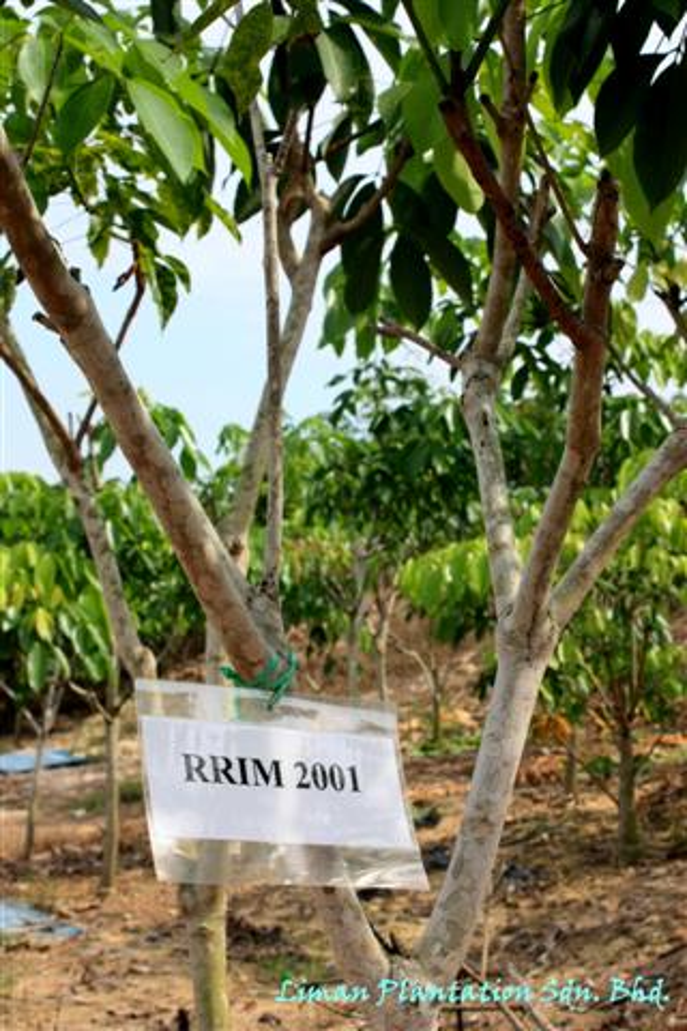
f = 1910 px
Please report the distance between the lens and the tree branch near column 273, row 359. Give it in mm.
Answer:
2309 mm
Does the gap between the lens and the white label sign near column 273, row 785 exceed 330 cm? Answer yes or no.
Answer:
no
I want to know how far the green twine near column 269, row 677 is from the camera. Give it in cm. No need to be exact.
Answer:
201 cm
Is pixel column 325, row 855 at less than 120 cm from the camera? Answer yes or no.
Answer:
no
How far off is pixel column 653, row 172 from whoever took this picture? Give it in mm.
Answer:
1824 mm
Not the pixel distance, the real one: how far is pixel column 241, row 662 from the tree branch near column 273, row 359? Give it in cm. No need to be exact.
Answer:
45 cm
